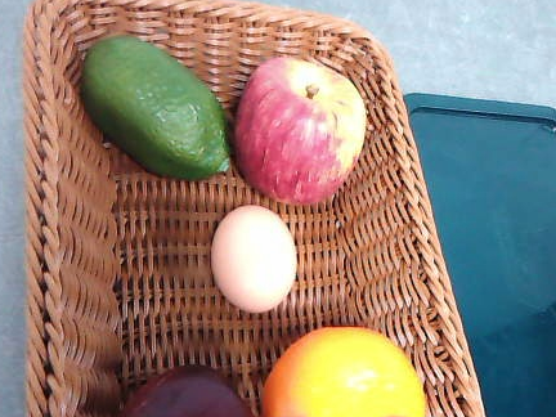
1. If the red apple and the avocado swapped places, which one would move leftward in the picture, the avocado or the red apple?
the red apple
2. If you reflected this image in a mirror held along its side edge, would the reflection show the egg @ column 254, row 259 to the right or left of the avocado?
left
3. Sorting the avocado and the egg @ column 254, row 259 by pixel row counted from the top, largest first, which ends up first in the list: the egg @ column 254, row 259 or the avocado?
the egg
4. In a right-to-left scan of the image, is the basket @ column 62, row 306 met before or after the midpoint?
after
